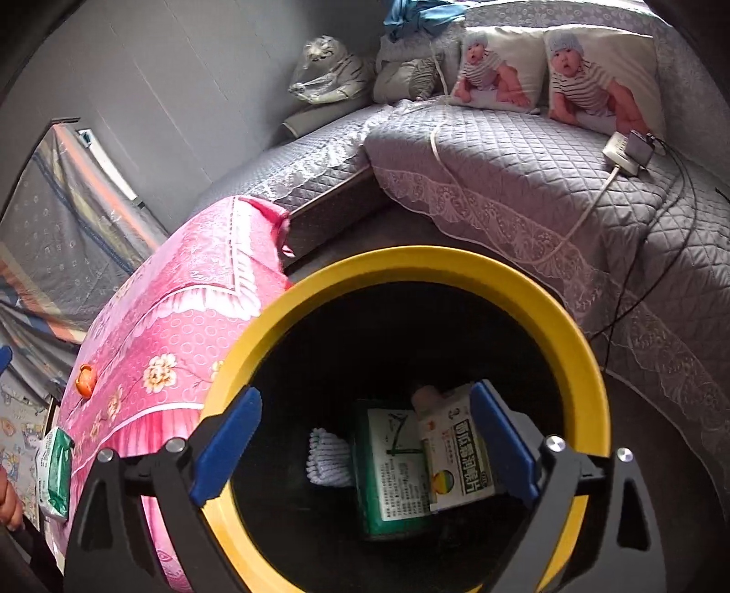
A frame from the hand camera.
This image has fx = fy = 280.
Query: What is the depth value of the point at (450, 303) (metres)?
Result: Approximately 0.199 m.
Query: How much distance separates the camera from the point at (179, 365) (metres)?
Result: Somewhere near 0.228 m.
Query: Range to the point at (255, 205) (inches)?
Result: Looks like 25.2 in.
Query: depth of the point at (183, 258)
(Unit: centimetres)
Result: Somewhere near 37.6 cm.
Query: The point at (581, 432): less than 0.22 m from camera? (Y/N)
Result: Y
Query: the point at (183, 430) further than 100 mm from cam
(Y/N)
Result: Y
